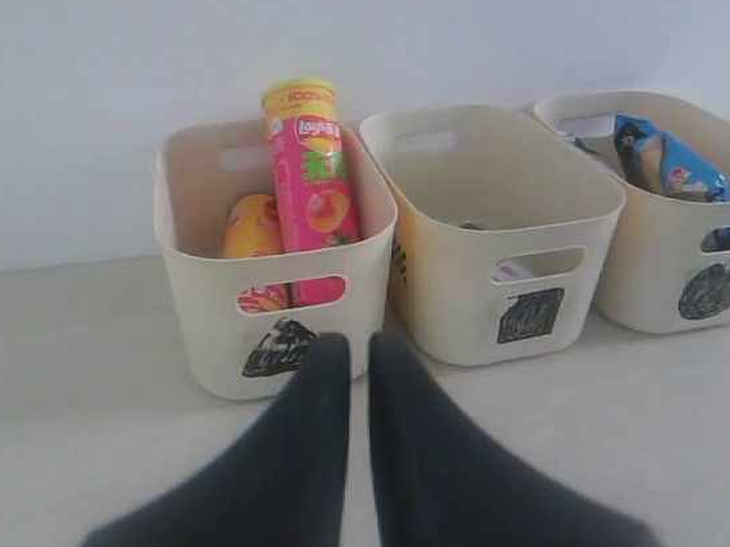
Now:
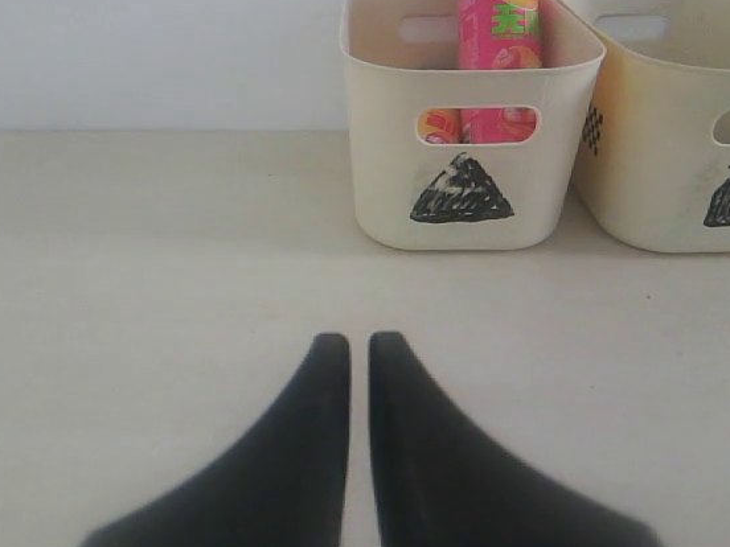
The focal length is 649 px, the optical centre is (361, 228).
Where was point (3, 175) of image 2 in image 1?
out of view
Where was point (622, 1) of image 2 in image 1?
[416, 125]
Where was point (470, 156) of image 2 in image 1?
[290, 319]
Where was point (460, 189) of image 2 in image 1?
[286, 345]
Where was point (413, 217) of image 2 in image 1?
[245, 374]
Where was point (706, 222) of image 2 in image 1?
[499, 340]
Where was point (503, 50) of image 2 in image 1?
[314, 195]
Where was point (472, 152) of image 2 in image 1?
[292, 315]
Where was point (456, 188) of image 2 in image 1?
[283, 345]
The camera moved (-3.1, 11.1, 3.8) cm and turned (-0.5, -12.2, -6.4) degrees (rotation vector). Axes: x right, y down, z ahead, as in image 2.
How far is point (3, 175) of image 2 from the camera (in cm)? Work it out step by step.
Same point in image 1: out of view, so can't triangulate
Depth: about 61.6 cm
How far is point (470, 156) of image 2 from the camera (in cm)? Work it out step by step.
Same point in image 1: (290, 319)
Lens distortion: small
Corrected for the turn = (290, 319) rotated by (0.5, 12.2, 6.4) degrees = (419, 312)
Disparity in y = 312 - 156 = 156 px
Pixels from centre = 312 - 228 = 84 px
Depth = (focal length * move down - pixels from centre * move ahead) / disparity = (649 * 11.1 - 84 * 3.8) / 156 = (7203.9 - 319.2) / 156 = 6884.7 / 156 = 44.1 cm
